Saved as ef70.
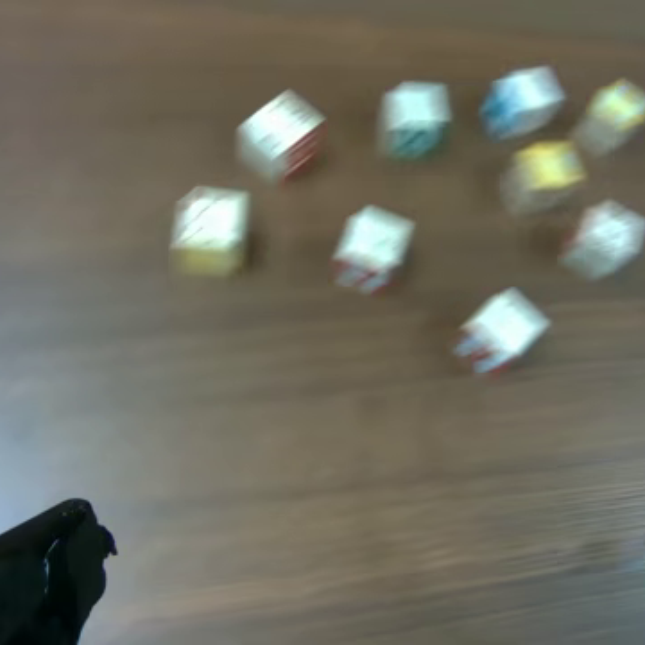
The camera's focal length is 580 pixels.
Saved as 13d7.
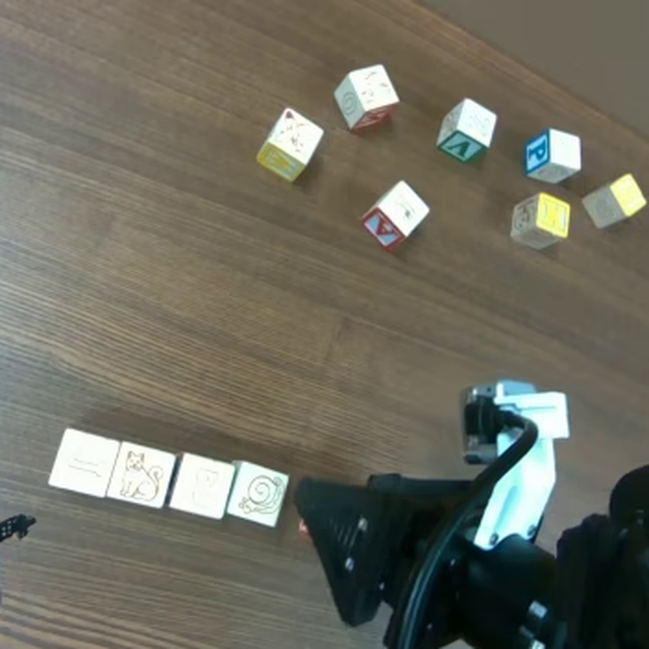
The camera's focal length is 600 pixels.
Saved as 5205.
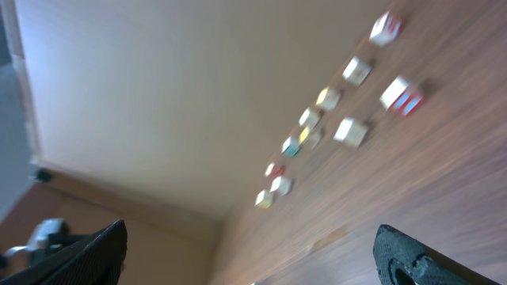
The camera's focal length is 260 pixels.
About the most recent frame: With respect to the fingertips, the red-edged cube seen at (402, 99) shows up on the right side of the frame.
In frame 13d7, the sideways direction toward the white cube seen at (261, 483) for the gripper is left.
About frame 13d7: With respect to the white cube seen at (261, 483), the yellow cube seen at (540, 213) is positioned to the right in the frame.
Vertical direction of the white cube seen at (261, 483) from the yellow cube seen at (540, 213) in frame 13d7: down
